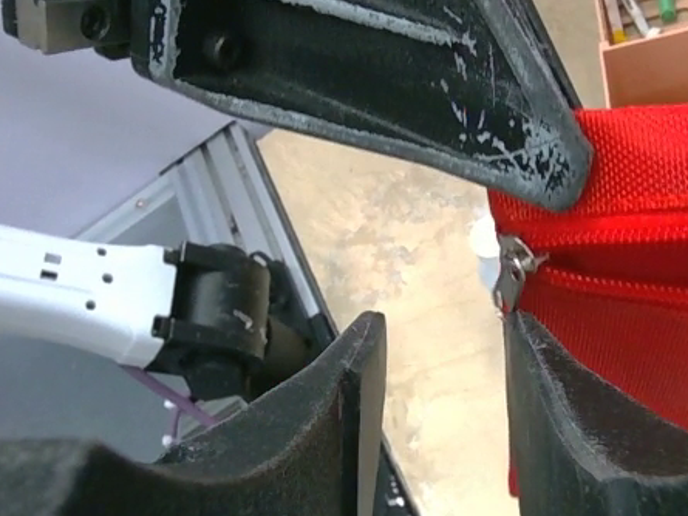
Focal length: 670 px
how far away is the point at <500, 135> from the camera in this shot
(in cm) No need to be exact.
12 cm.
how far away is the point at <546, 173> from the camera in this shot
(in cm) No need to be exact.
12 cm.
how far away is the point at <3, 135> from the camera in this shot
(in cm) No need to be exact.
65 cm.
